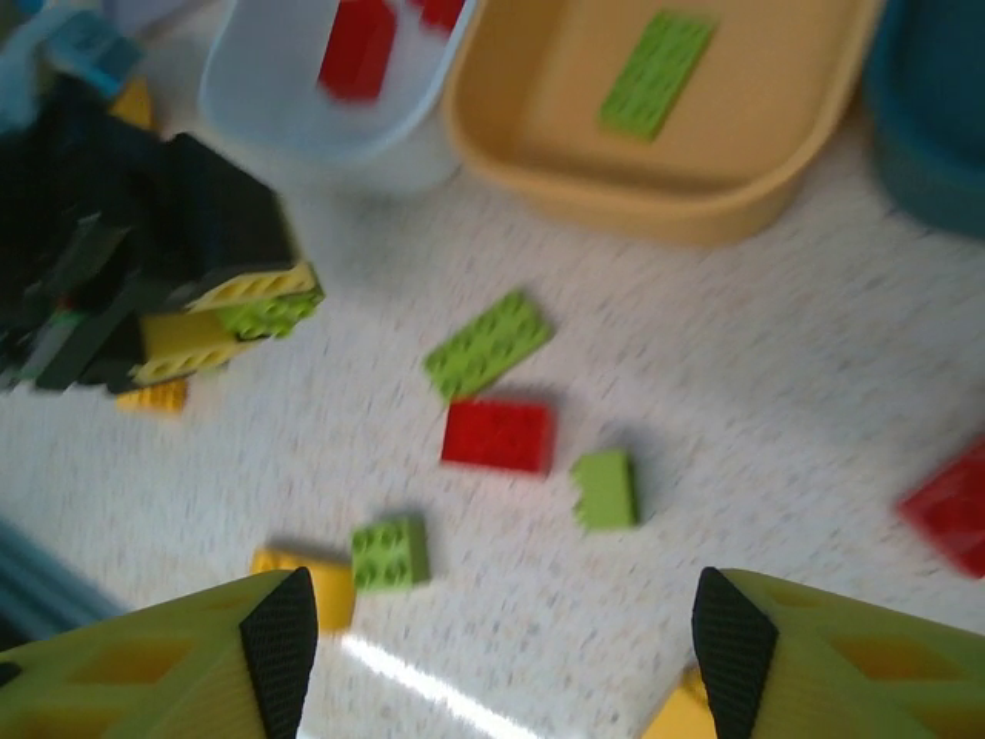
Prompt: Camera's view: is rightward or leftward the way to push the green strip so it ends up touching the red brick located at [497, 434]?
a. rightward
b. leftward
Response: b

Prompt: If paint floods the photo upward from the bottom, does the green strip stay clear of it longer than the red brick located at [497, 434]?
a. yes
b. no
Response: a

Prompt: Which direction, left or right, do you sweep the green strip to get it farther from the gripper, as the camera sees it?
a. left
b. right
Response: b

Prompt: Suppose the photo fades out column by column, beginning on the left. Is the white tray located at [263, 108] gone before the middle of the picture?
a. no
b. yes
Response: b

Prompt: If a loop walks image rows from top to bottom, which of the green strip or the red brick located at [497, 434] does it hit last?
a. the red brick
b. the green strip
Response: a

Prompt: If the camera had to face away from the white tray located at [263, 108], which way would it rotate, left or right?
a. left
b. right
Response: b

